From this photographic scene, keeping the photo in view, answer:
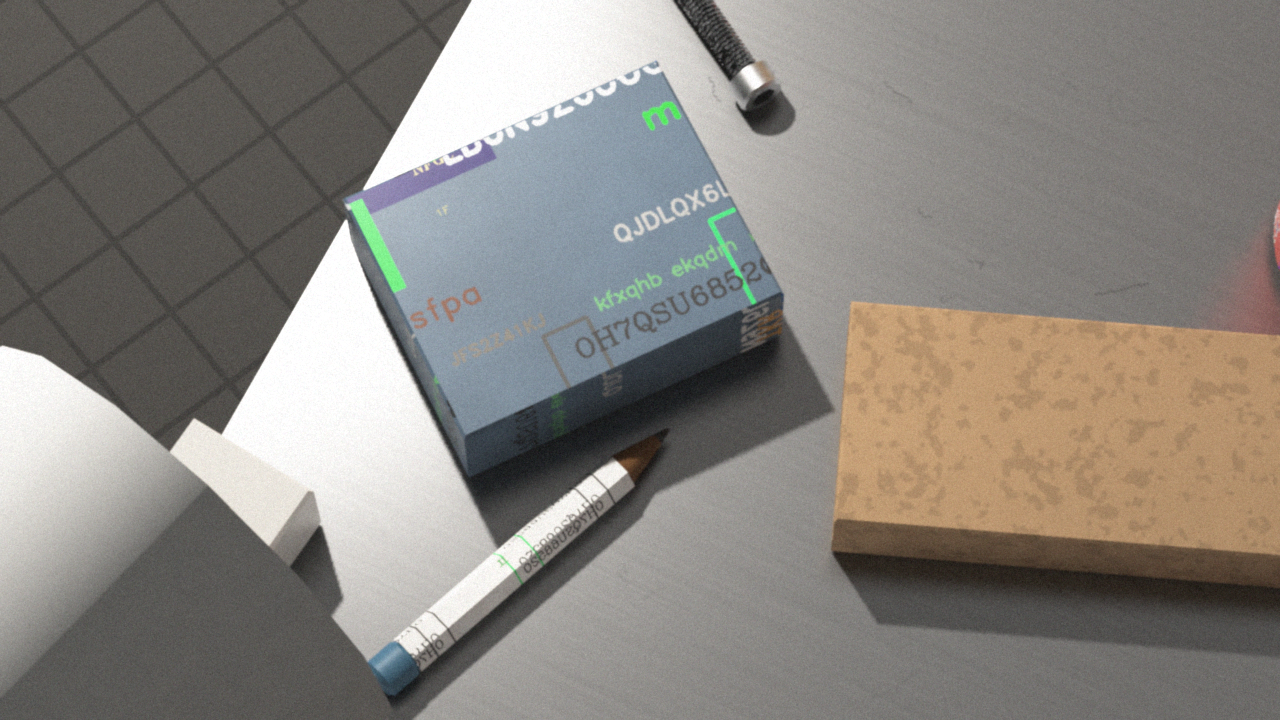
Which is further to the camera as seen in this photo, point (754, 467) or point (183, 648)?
point (754, 467)

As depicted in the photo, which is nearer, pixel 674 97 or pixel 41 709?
pixel 41 709

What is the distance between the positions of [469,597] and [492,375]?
5.4 centimetres

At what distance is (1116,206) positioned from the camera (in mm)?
1020

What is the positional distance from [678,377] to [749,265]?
0.118 ft

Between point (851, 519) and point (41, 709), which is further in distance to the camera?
point (851, 519)

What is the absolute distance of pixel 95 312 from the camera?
1.01 m

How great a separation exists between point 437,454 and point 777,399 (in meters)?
0.09

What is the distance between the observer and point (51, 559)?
1.886 ft

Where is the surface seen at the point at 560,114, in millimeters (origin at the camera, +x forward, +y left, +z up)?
(999, 20, 61)

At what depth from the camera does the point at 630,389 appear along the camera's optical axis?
3.250 feet

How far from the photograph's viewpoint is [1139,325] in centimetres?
98.3

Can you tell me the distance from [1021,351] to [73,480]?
0.44m

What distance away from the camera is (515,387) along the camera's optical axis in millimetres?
972

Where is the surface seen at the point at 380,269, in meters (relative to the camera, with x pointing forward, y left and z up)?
(0.984, 0.064, 0.022)

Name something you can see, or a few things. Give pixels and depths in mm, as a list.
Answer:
- box (564, 267): 984 mm

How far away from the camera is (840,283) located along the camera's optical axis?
3.321 ft

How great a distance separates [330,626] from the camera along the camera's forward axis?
58.8 centimetres
